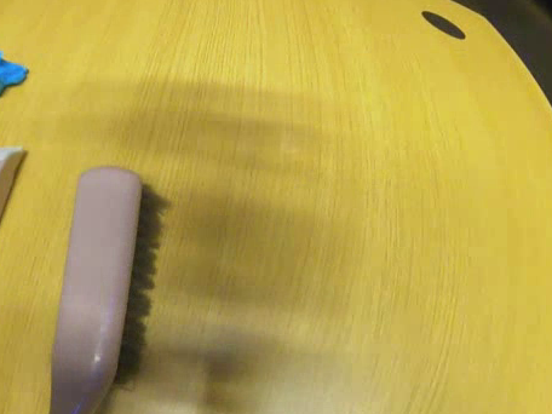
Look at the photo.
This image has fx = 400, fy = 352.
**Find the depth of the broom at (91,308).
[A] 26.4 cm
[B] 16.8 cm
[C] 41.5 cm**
[B]

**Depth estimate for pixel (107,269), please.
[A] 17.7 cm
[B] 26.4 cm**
[A]

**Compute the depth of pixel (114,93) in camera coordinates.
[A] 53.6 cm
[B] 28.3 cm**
[B]

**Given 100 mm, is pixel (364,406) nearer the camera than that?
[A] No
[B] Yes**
[A]

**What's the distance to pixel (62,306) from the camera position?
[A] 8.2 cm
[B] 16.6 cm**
[B]

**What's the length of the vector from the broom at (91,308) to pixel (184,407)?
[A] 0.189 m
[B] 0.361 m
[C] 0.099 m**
[C]

